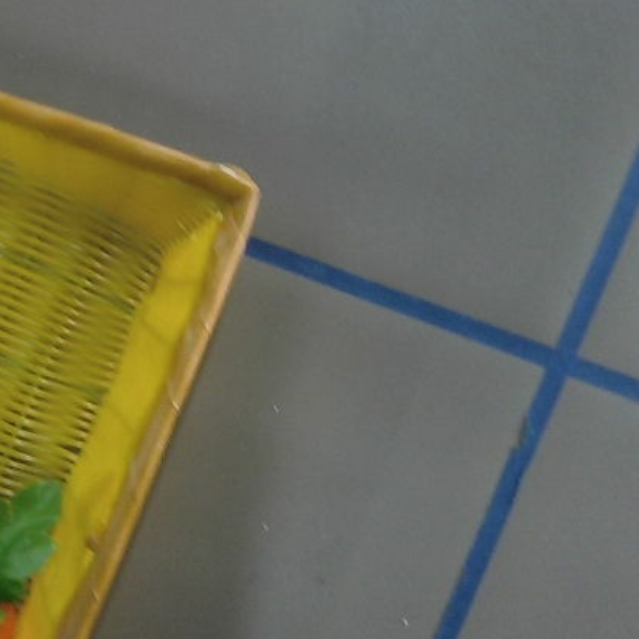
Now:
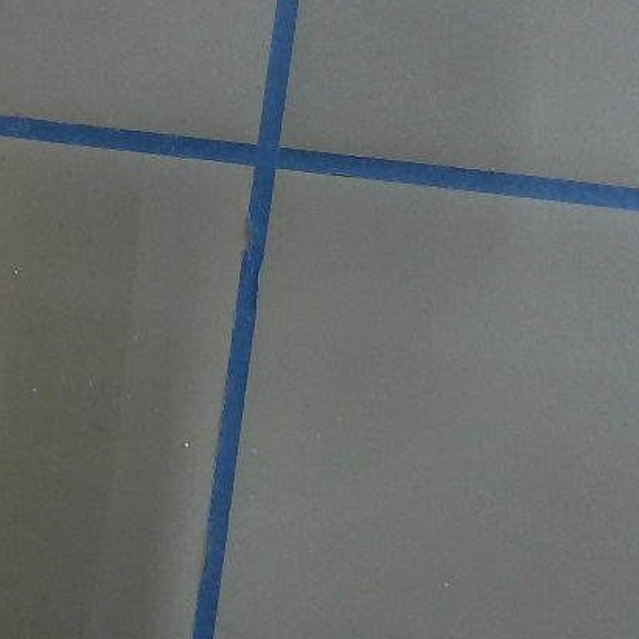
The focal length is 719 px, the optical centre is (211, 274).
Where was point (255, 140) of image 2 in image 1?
[553, 343]
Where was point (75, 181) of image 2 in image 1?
[358, 335]
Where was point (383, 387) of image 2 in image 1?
[620, 620]
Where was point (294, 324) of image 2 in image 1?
[546, 534]
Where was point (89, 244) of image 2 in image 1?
[356, 402]
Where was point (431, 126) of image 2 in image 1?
out of view
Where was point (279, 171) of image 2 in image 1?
[570, 380]
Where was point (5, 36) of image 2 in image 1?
[322, 176]
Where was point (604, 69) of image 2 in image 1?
out of view
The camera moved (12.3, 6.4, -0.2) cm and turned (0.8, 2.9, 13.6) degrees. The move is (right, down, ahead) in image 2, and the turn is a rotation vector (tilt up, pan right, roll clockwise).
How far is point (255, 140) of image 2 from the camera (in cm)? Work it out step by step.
Match in image 1: (553, 343)
Lens distortion: small
Corrected for the turn = (553, 343) rotated by (-0.8, -2.9, -13.6) degrees = (517, 275)
Parallax in x = 517 - 255 = 262 px
Pixels from centre = 517 - 211 = 306 px
Depth = (focal length * move right - pixels from centre * move ahead) / parallax = (719 * 12.3 - 306 * (-0.2)) / 262 = (8843.7 - (-61.2)) / 262 = 8904.9 / 262 = 34.0 cm
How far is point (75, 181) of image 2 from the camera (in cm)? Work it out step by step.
Match in image 1: (358, 335)
Lens distortion: small
Corrected for the turn = (358, 335) rotated by (-0.8, -2.9, -13.6) degrees = (332, 313)
Parallax in x = 332 - 75 = 257 px
Pixels from centre = 332 - 211 = 121 px
Depth = (focal length * move right - pixels from centre * move ahead) / parallax = (719 * 12.3 - 121 * (-0.2)) / 257 = (8843.7 - (-24.2)) / 257 = 8867.9 / 257 = 34.5 cm
